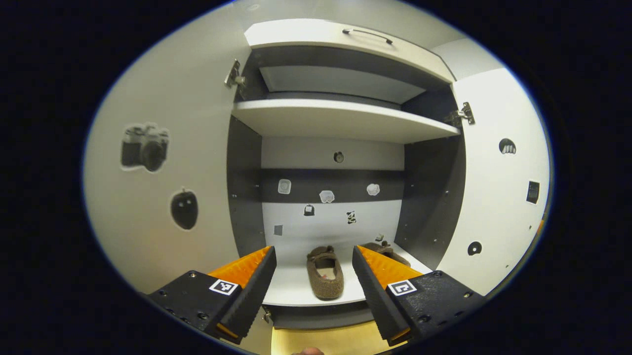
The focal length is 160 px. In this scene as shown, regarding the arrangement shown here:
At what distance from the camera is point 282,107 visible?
8.17 inches

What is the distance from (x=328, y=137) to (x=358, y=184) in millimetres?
196

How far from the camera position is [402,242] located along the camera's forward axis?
47.4 centimetres

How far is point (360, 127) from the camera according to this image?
1.057 ft

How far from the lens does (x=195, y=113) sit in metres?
0.107

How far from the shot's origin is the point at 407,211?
47.4 cm

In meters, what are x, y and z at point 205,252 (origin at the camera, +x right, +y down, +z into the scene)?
(-0.119, 0.089, 0.123)

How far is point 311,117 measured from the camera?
260mm

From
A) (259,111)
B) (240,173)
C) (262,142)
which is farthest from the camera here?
(262,142)

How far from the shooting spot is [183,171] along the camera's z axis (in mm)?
103

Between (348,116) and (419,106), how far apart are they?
0.323 metres

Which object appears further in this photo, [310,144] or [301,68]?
[310,144]

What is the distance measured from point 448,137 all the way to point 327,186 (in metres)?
0.393

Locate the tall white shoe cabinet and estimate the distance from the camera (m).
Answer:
(345, 118), 0.261 m

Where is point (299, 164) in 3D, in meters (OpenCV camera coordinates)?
(-0.051, -0.056, 0.475)

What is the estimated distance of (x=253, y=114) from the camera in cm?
23.0

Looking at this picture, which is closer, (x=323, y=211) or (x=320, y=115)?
(x=320, y=115)

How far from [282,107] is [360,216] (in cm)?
44.9
